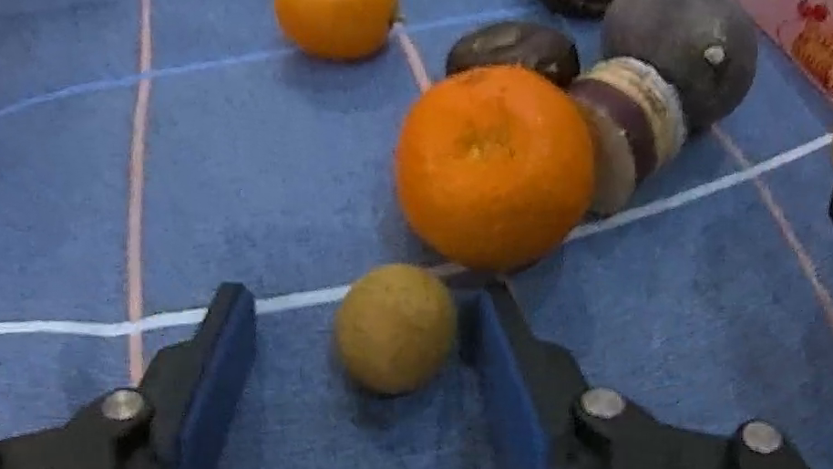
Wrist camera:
Q: Would the small brown round fruit make it through a 6 centimetres-wide passage? Write 1 for yes and 0 for no.
A: 1
Q: Depth reading at the small brown round fruit?
A: 10.4 centimetres
